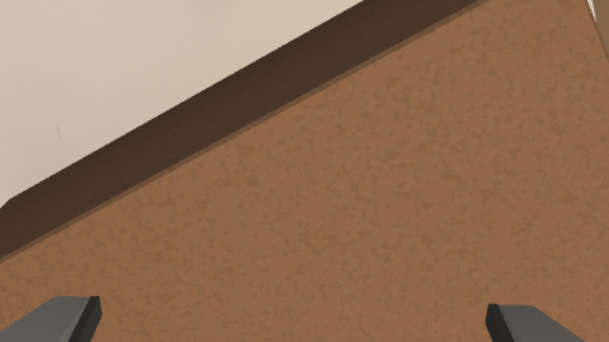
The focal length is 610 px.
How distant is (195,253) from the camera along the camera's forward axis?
12.1 cm

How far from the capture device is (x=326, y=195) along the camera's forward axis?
11.6 centimetres

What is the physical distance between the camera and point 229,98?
14.2cm

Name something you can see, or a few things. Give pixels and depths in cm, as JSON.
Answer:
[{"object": "box", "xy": [357, 210], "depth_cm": 11.7}]

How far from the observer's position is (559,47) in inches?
4.14

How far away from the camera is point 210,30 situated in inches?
6.54

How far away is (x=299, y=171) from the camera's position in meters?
0.114

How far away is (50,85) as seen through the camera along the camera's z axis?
172mm

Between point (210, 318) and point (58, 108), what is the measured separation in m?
0.085

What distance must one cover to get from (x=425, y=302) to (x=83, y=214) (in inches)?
2.75

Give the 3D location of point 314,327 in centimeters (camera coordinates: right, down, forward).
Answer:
(0.2, 3.2, 12.8)

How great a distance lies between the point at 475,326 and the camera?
12.7 centimetres

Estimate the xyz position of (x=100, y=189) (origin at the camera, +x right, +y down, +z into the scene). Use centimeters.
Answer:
(-4.3, 0.4, 12.9)
